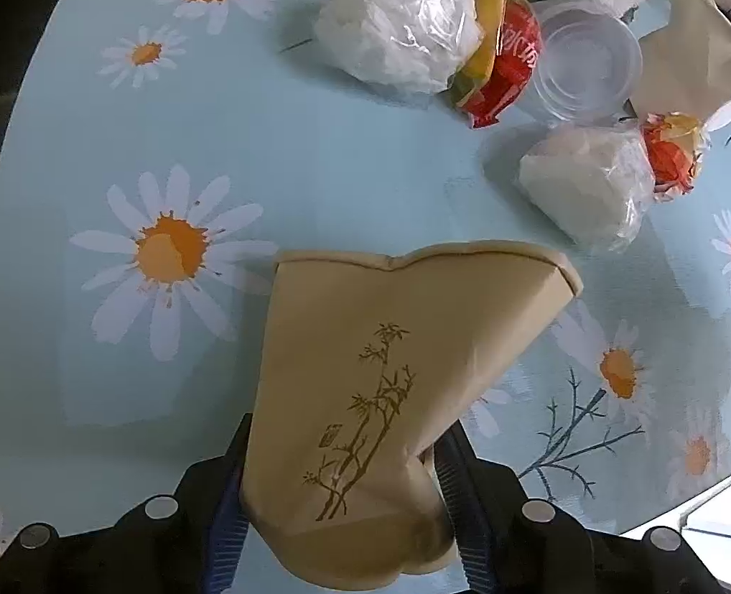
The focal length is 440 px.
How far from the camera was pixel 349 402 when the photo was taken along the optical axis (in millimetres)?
87

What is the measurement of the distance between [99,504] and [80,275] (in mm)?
73

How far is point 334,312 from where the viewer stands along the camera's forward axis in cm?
10.2

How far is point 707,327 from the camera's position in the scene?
0.181m

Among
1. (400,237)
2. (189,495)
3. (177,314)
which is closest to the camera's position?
(189,495)

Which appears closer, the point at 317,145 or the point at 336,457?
the point at 336,457

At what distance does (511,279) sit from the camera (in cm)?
8.7

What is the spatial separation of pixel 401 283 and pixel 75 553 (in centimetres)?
9.0

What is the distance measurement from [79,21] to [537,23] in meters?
0.197

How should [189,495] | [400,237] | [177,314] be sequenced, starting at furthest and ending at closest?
1. [400,237]
2. [177,314]
3. [189,495]

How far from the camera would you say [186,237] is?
13.4 cm

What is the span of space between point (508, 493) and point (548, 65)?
16.8cm

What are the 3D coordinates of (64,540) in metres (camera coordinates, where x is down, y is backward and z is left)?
(0.047, -0.062, 0.058)

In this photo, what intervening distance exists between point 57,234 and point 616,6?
25.0cm

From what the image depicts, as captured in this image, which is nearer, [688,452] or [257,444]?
[257,444]

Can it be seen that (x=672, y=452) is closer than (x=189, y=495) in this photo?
No

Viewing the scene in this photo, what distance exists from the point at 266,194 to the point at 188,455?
0.087 meters

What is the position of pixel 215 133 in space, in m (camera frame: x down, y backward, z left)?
(-0.059, -0.145, 0.053)

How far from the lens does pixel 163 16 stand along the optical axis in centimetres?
15.2

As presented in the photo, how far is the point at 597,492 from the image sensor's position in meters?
0.146

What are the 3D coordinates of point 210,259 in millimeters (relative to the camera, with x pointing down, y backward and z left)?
(-12, -134, 49)

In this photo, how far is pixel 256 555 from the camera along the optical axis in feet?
0.382

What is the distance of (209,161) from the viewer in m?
0.141
